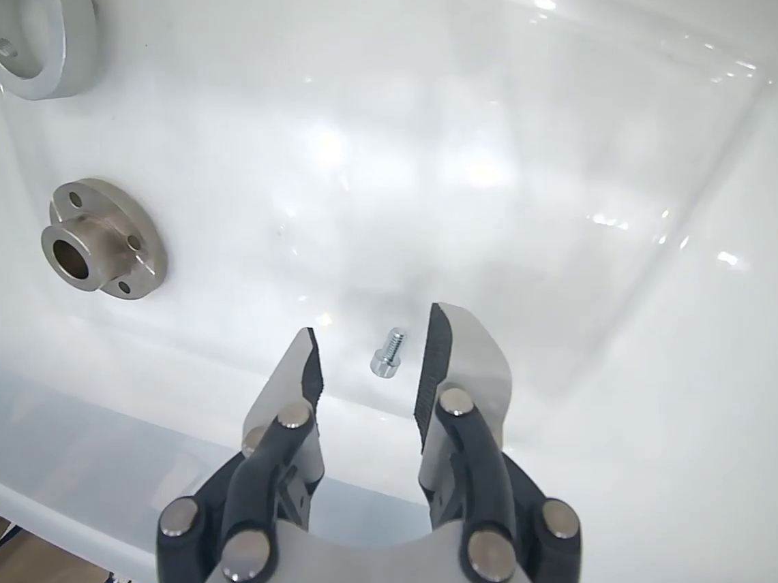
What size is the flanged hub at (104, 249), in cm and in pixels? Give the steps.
True size: about 4.8 cm
Edge pixels: (93, 291), (122, 190)
Size in the image = sqrt((122 - 93)^2 + (291 - 190)^2) = 105 px
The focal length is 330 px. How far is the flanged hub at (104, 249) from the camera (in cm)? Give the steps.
Distance = focal length * true size / size in the image = 330 * 4.8 / 105 = 15.1 cm
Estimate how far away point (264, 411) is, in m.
0.090
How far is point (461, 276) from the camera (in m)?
0.135
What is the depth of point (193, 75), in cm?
11.2
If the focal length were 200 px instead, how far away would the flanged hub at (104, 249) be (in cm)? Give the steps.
Distance = focal length * true size / size in the image = 200 * 4.8 / 105 = 9.1 cm
